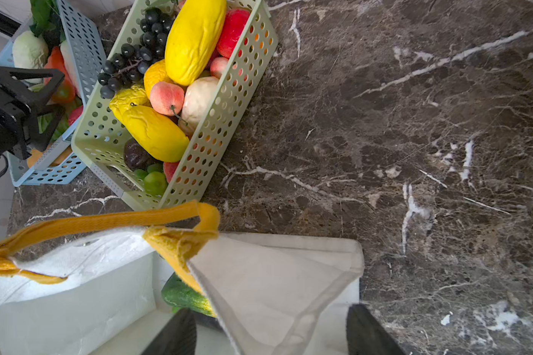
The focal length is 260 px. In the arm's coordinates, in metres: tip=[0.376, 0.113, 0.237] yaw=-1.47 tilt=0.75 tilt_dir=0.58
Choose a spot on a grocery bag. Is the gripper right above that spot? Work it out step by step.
Grocery bag: pixel (43, 332)
Where the gripper would land: (344, 255)
Error right in the picture ≈ -0.253 m
Error up in the picture ≈ -0.059 m
Picture right, in the arm's axes = (cos(yaw), sin(yaw)) = (cos(-1.47), sin(-1.47)) = (0.101, -0.995)
Picture up, in the arm's axes = (-sin(yaw), cos(yaw)) = (0.995, 0.101)
Move = error right × picture right + error up × picture up = -0.253 × (0.101, -0.995) + (-0.059) × (0.995, 0.101) = (-0.084, 0.246) m
New position = tip + move = (0.376, 0.113) + (-0.084, 0.246) = (0.292, 0.359) m
Distance to move = √((-0.084)² + 0.246²) = 0.260 m
Lined up (within 0.02 m)? 0.260 ≥ 0.02, so no
